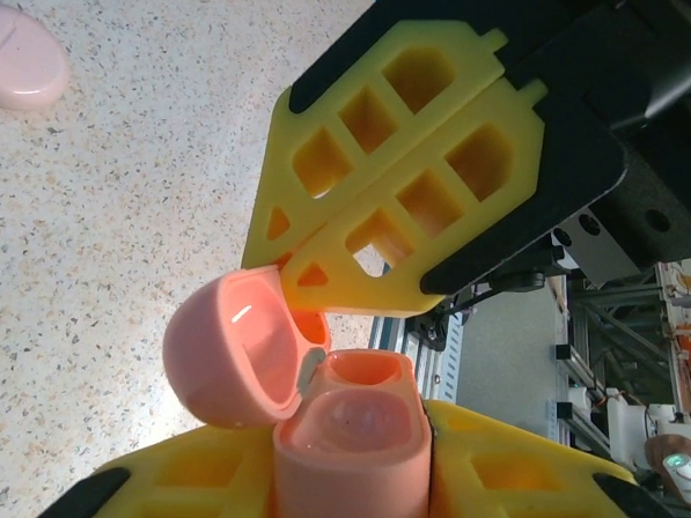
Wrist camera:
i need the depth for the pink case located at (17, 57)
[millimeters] 213 millimeters
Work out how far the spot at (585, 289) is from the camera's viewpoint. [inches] 134.6 inches
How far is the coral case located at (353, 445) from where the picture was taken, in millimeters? 61 millimeters
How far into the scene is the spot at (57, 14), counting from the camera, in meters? 0.250 meters
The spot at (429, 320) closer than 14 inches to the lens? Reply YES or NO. NO
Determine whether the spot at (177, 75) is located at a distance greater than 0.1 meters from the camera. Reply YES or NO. YES
